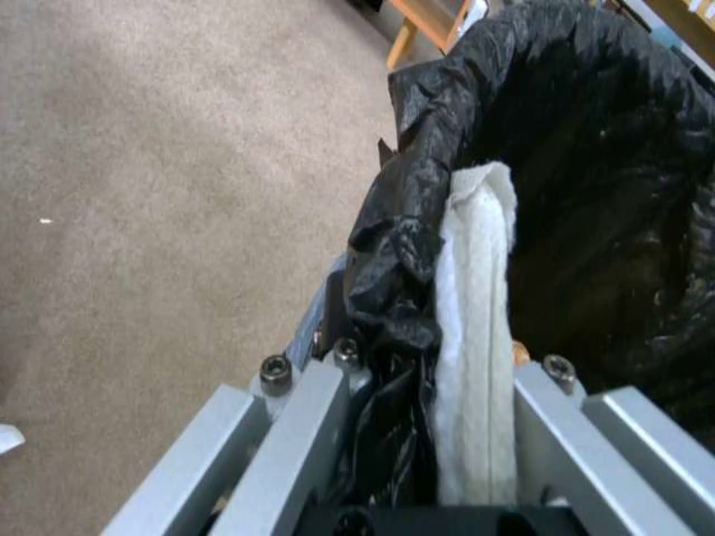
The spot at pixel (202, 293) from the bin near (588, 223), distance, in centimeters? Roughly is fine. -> 50 centimeters.
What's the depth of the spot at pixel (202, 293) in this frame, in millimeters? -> 543 millimeters.
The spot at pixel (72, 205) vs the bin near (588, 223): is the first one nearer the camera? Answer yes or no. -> No.
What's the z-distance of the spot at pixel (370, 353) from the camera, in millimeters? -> 99 millimeters.
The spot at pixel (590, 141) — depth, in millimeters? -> 173 millimeters.
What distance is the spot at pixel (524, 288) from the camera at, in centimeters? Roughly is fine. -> 22 centimeters.
